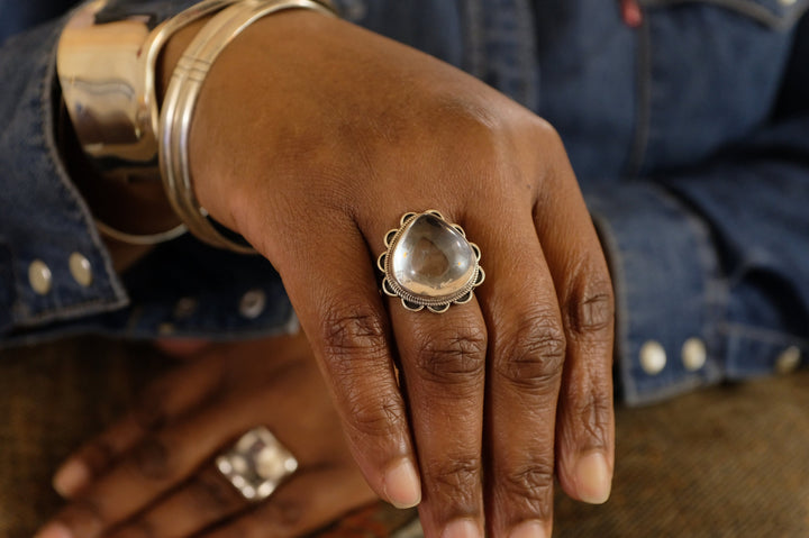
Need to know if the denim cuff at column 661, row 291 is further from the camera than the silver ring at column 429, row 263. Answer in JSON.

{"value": true}

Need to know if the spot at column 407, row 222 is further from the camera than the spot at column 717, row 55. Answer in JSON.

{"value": false}

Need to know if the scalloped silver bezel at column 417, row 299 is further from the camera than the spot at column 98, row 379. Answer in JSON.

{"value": false}

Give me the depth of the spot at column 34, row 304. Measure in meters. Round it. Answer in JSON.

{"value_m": 0.29}

